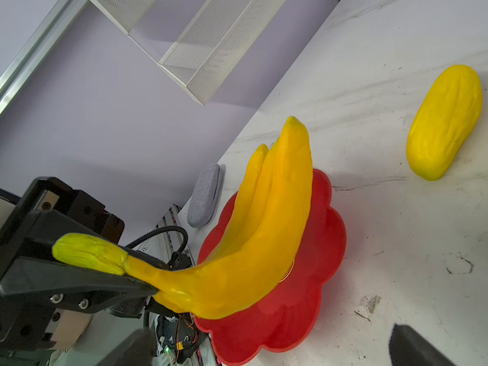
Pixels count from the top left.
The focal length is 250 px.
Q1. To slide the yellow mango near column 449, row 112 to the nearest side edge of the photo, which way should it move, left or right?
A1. right

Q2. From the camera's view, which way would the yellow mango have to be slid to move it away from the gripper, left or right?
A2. right

